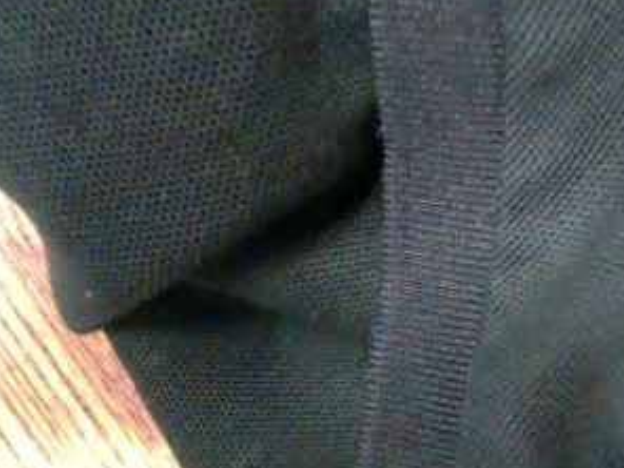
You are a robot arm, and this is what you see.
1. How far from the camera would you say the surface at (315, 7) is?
Approx. 7.2 cm
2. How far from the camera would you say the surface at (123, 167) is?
Approx. 8.0 cm
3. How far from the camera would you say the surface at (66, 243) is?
Approx. 8.6 cm
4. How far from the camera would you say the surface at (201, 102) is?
Approx. 7.5 cm
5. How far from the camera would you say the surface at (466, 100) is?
Approx. 7.4 cm
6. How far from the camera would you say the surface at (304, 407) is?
Approx. 10.1 cm
